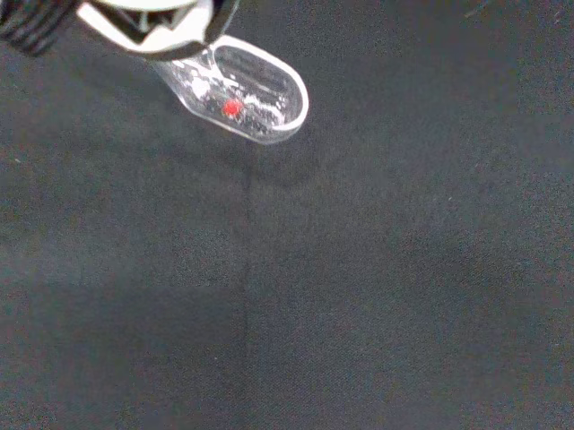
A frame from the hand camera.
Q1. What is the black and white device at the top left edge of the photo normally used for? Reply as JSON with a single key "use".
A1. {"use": "gripping and holding objects"}

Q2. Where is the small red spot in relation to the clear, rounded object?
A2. On or inside the clear object

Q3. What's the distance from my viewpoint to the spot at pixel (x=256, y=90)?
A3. 24.6 centimetres

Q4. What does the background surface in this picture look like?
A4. It is a plain, dark surface that looks like black or dark grey cloth.

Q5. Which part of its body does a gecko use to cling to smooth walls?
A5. Its toe pads

